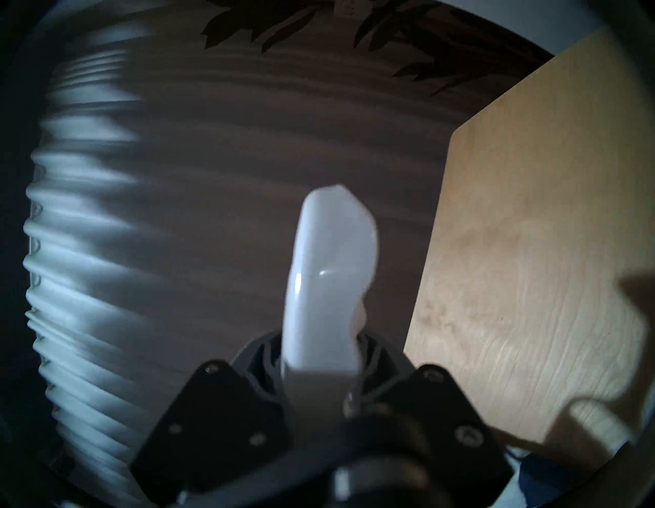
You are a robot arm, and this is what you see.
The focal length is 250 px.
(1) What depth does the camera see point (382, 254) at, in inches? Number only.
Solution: 42.6
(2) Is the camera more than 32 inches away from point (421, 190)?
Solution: Yep
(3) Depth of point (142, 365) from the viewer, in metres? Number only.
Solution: 1.184
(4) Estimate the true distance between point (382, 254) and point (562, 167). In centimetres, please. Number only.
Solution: 90.0
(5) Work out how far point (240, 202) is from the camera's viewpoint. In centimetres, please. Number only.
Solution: 107.6
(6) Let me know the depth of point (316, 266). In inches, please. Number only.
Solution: 3.1
